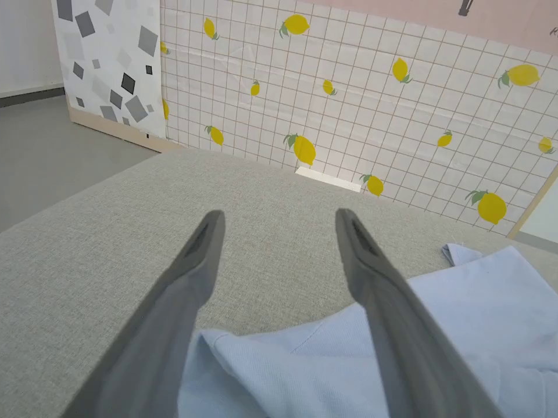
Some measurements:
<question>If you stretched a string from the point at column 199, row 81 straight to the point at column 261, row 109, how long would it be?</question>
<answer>0.245m</answer>
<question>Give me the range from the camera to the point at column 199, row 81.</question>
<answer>0.958m</answer>
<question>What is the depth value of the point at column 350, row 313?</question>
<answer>0.232m</answer>
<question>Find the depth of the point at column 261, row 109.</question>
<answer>0.936m</answer>
